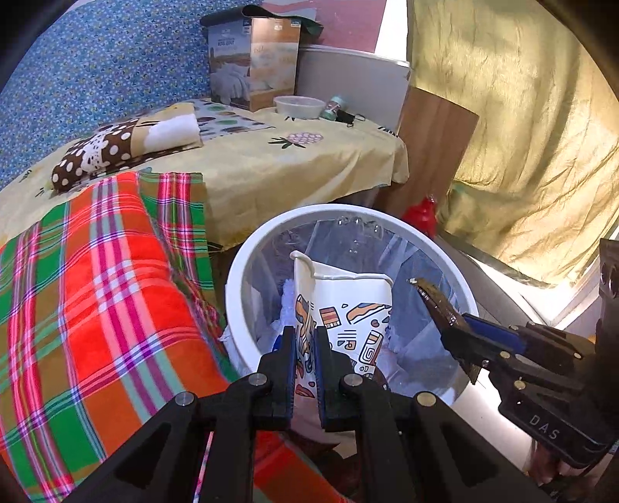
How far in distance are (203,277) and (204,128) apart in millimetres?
651

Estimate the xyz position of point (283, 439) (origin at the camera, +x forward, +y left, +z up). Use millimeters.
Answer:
(130, 16, -112)

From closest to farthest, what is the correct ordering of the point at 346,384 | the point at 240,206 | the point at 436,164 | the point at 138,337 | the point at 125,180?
the point at 346,384
the point at 138,337
the point at 125,180
the point at 240,206
the point at 436,164

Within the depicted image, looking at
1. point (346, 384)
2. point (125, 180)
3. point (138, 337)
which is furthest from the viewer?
point (125, 180)

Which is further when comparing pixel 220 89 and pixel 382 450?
pixel 220 89

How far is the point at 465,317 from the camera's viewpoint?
5.80 inches

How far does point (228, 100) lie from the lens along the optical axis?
94.3 centimetres

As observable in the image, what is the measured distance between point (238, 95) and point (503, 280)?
1532 millimetres

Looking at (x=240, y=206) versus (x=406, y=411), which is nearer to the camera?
(x=406, y=411)

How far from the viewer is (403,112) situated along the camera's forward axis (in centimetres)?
74.2

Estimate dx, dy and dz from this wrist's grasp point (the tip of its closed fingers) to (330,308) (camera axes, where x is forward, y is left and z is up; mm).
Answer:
(5, -14, 13)

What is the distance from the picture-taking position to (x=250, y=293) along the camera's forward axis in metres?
0.21

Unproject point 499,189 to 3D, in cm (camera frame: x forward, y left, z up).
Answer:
(68.7, -77.7, 33.2)

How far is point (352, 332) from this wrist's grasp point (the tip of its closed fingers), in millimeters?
26

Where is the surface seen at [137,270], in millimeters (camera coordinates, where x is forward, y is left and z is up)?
(166, 145, 1)

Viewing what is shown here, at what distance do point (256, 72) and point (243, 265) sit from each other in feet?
3.47

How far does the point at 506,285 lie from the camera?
0.83 meters

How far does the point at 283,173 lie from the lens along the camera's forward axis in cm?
53.8

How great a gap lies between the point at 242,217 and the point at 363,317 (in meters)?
0.46

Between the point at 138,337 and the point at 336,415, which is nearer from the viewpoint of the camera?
the point at 336,415

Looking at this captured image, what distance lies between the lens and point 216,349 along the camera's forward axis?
7.17 inches

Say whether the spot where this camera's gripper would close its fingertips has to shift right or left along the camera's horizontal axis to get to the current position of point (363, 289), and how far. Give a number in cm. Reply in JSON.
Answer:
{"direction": "right", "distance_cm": 3.4}

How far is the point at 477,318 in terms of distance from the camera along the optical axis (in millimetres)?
141

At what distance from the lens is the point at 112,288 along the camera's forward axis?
0.486 ft

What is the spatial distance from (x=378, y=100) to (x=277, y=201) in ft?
2.29

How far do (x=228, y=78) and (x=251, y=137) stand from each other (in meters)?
0.61

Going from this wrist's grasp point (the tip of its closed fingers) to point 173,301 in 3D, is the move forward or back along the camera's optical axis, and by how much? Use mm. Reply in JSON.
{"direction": "forward", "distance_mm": 37}
